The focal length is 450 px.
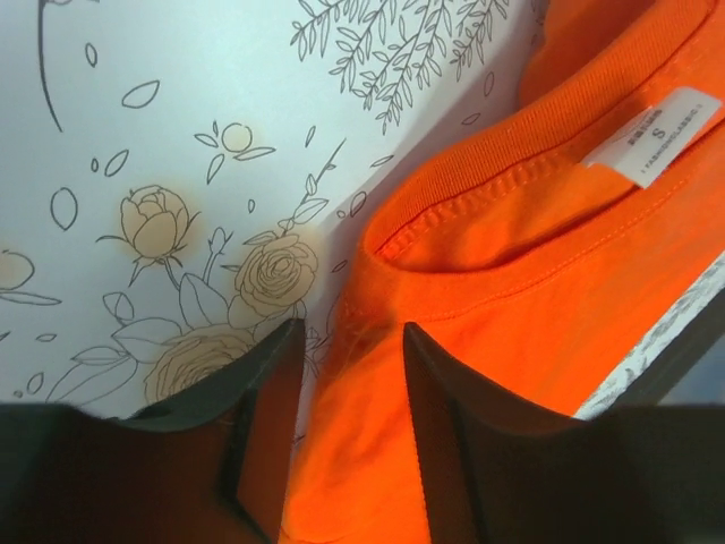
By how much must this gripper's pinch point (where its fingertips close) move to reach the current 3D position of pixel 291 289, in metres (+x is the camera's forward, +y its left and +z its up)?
(-0.006, 0.019, 0.014)

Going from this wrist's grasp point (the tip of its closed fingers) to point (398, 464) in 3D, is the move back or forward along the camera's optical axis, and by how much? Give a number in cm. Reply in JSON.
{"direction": "forward", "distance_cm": 4.8}

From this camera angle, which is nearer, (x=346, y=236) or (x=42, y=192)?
(x=42, y=192)

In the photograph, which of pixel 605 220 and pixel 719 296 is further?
pixel 719 296

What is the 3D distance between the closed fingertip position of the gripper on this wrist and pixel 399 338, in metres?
0.023

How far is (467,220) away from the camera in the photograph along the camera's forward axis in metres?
0.155

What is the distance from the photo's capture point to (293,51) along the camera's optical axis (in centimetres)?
10.9

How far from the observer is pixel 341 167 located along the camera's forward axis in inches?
5.17

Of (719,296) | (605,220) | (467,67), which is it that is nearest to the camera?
(467,67)

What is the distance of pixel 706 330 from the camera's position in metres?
0.444

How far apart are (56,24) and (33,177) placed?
0.101 ft

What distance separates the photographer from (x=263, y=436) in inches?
3.45

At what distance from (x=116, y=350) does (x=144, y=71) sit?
2.85 inches

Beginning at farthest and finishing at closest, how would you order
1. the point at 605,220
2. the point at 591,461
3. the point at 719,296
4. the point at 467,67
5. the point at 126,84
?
1. the point at 719,296
2. the point at 605,220
3. the point at 467,67
4. the point at 126,84
5. the point at 591,461

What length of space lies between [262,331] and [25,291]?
6.5cm

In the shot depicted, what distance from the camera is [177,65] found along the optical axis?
97 millimetres

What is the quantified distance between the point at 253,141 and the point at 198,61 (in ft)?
0.073

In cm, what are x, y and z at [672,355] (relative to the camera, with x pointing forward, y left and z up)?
(42.1, -30.6, -7.6)

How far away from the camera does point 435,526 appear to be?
0.086 metres

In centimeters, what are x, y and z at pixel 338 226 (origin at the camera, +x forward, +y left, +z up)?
(14.1, 0.5, 1.6)

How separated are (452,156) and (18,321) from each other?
12.3 cm

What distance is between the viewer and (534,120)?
5.09 inches

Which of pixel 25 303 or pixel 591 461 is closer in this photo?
pixel 591 461

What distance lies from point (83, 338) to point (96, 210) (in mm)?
36

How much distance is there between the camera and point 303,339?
147 millimetres

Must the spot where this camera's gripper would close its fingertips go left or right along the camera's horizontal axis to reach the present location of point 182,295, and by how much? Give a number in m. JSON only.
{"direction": "left", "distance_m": 0.046}

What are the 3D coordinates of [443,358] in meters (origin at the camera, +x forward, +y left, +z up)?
(0.106, -0.021, -0.020)
